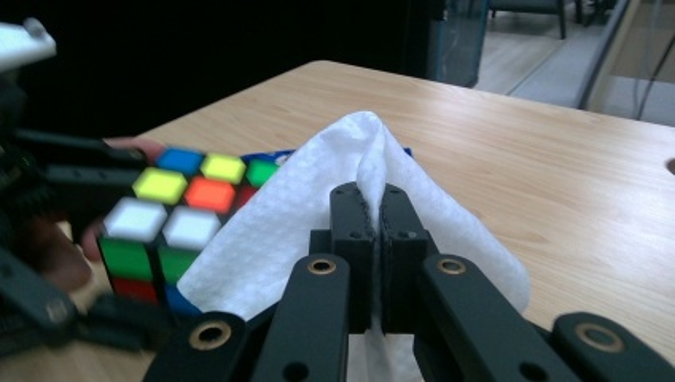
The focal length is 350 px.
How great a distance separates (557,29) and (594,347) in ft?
11.762

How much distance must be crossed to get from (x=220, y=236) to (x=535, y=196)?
0.949 ft

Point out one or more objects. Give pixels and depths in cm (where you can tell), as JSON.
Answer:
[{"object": "white wipe", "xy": [303, 231]}, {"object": "cube", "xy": [179, 215], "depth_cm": 12.3}]

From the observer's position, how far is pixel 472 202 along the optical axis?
0.982ft

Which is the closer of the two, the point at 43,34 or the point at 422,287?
the point at 422,287

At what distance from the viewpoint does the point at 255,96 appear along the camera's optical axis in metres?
0.537

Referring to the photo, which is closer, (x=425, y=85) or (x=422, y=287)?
(x=422, y=287)

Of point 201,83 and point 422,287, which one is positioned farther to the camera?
point 201,83

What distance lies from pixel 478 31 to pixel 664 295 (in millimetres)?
1788

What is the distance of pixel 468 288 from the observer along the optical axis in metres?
0.063

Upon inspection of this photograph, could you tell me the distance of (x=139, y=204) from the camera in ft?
0.400

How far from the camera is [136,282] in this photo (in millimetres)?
121

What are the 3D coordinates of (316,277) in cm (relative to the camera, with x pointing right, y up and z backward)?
(-0.4, -1.7, -6.6)

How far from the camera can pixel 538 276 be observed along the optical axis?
23.4 cm

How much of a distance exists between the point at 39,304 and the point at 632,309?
298 millimetres

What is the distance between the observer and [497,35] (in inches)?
110.40

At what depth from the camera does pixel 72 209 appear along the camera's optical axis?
158mm

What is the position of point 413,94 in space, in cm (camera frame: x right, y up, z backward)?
(10.9, 13.6, -49.0)
